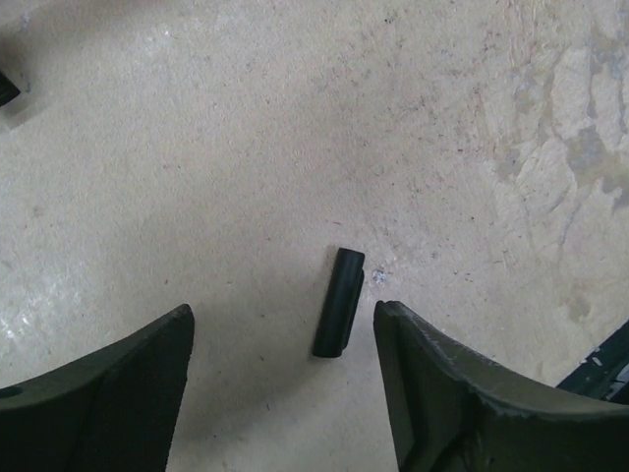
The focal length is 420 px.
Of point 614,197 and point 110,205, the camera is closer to point 110,205.
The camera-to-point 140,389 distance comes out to 4 inches.
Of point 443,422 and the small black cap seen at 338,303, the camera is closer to point 443,422.
